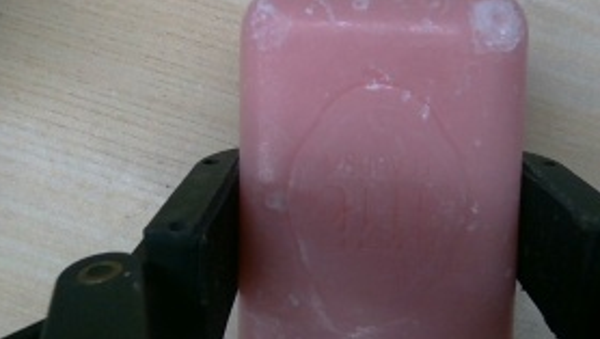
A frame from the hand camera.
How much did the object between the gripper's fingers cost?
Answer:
The photo can't show what it cost, so I can't tell.
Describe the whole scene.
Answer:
A pink bar that looks like soap sits between two black gripper fingers, one on its left and one on its right. The bar has rounded corners, a faint oval outline with worn markings inside, and some whitish patches. Behind it is a light surface with a wood grain.
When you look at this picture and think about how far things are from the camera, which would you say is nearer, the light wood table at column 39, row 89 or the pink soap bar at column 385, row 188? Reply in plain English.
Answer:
Going with the pink soap bar.
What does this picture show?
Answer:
It shows a pink bar of soap between the black fingers of a gripper, over a light wood-grain surface.
